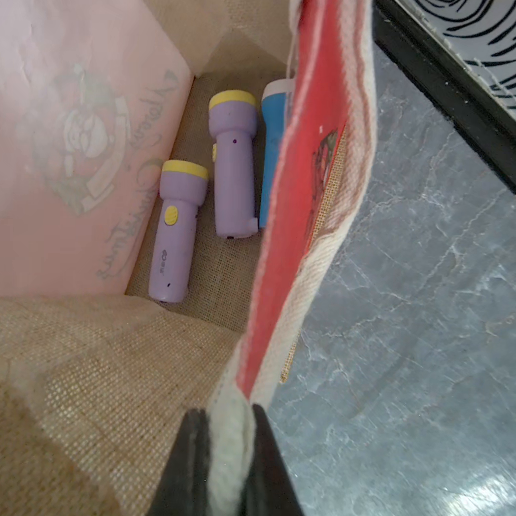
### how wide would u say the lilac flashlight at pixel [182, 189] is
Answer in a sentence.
It's about 0.033m across.

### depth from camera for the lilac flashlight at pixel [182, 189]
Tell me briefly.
Maybe 0.293m.

